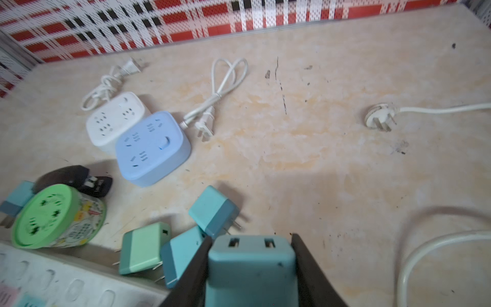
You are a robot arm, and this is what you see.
To end up at the teal plug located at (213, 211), should the white power strip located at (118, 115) be nudged left or right? Right.
With respect to the picture, does the teal plug head down or up to reach the white power strip? Up.
In the image, is the green-lidded pot located at (60, 219) up or down from the white power strip? Down.
Would a person carrying the teal plug over to the green-lidded pot located at (60, 219) have to move it toward the right or the left side of the photo? Left.
Does the teal plug exceed the width that fits between gripper fingers opened to 73 millimeters? No.
The white power strip is fixed. To meet it, should the green-lidded pot located at (60, 219) go farther from the camera or closer to the camera? Reply with one of those two words. Farther.
If the robot picked up the white power strip and carried it to the teal plug, would that object end up farther from the camera or closer to it than where it started? Closer.
